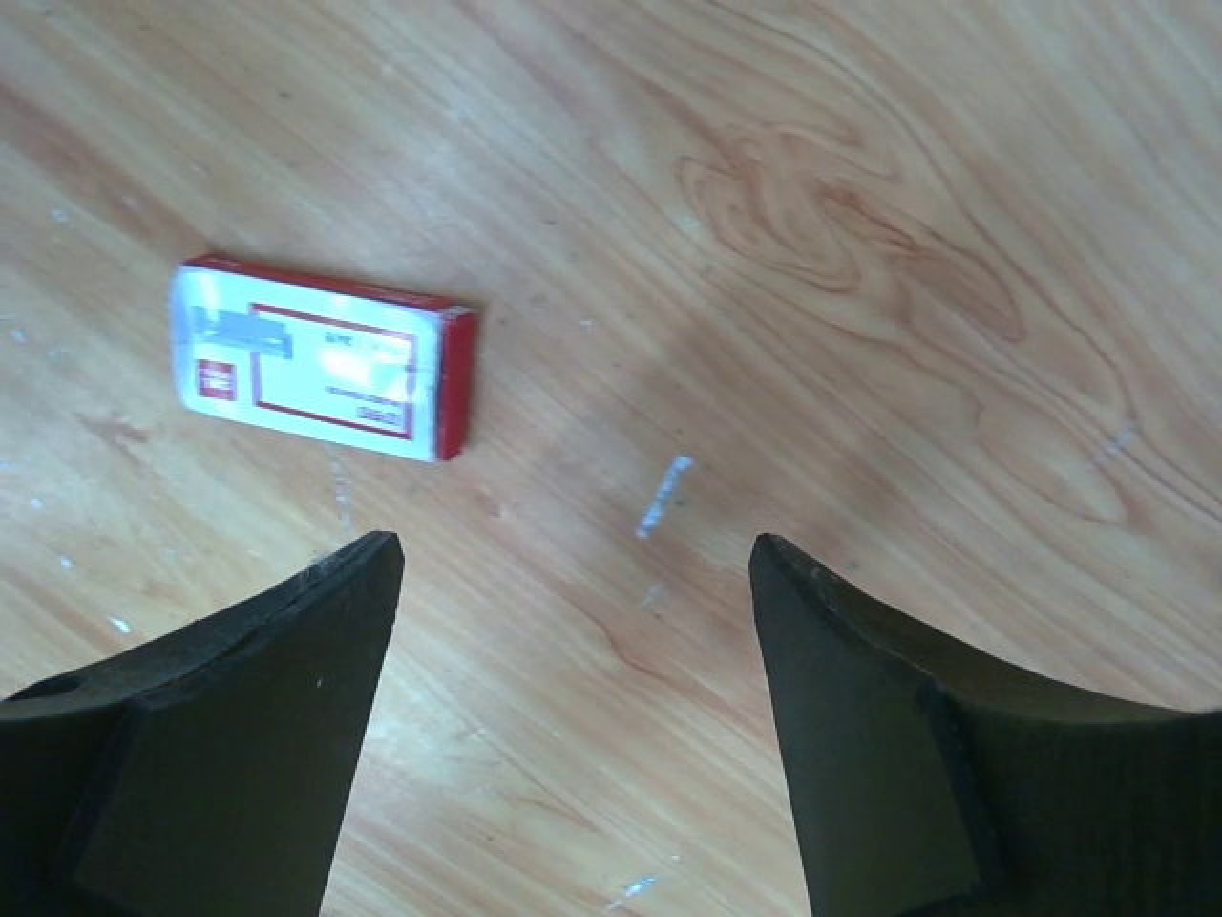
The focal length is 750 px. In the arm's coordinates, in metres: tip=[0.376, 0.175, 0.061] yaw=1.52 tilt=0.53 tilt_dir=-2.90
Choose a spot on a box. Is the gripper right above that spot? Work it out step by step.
Box: pixel (308, 354)
Going straight down, the gripper lands at: (609, 469)
Error right in the picture ≈ -0.072 m
Error up in the picture ≈ 0.029 m
Picture right, in the arm's axes = (cos(yaw), sin(yaw)) = (cos(1.52), sin(1.52)) = (0.051, 0.999)
Picture up, in the arm's axes = (-sin(yaw), cos(yaw)) = (-0.999, 0.051)
Move = error right × picture right + error up × picture up = -0.072 × (0.051, 0.999) + 0.029 × (-0.999, 0.051) = (-0.033, -0.070) m
Goal = tip + move = (0.376, 0.175) + (-0.033, -0.070) = (0.343, 0.105) m
Distance to move = √((-0.033)² + (-0.070)²) = 0.077 m
Lined up (within 0.02 m)? 0.077 ≥ 0.02, so no
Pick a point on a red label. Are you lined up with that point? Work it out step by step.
Red label: pixel (218, 377)
Going straight down, the gripper lands at: (609, 469)
Error right in the picture ≈ -0.097 m
Error up in the picture ≈ 0.023 m
Picture right, in the arm's axes = (cos(yaw), sin(yaw)) = (cos(1.52), sin(1.52)) = (0.051, 0.999)
Picture up, in the arm's axes = (-sin(yaw), cos(yaw)) = (-0.999, 0.051)
Move = error right × picture right + error up × picture up = -0.097 × (0.051, 0.999) + 0.023 × (-0.999, 0.051) = (-0.028, -0.096) m
Goal = tip + move = (0.376, 0.175) + (-0.028, -0.096) = (0.348, 0.079) m
Distance to move = √((-0.028)² + (-0.096)²) = 0.100 m
Lined up (within 0.02 m)? 0.100 ≥ 0.02, so no
